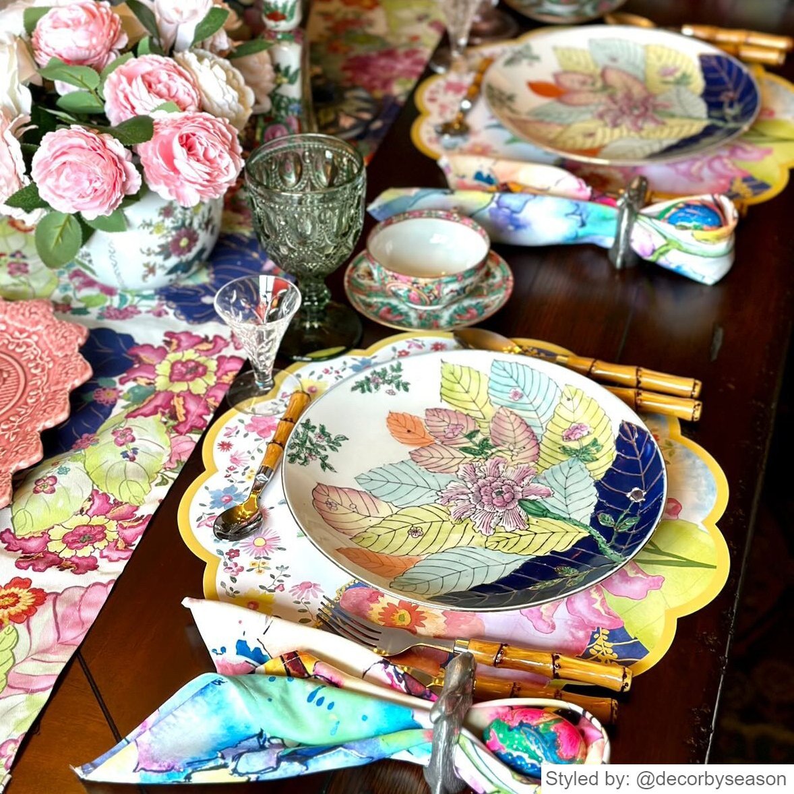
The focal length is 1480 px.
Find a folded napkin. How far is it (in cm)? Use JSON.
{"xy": [317, 718], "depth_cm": 93.5}
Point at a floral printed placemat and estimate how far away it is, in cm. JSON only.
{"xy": [556, 625], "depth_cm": 100.5}
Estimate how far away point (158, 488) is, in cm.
110.7
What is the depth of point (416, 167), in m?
1.433
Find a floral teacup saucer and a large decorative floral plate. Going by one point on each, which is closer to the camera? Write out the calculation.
Floral teacup saucer: at (431, 315), depth ≈ 122.1 cm
Large decorative floral plate: at (473, 480), depth ≈ 109.5 cm
Comparison: 109.5 < 122.1
Closer to the camera: large decorative floral plate
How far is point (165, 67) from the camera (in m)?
1.150
